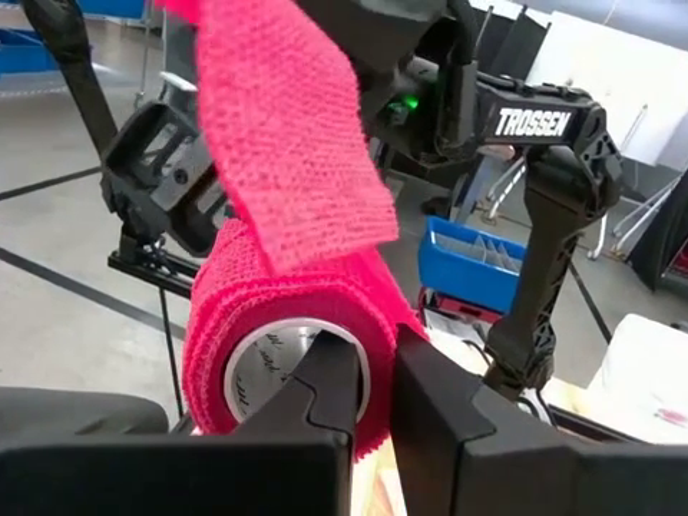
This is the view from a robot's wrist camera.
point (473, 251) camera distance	86 inches.
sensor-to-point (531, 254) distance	22 inches.
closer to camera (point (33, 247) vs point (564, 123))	Point (564, 123).
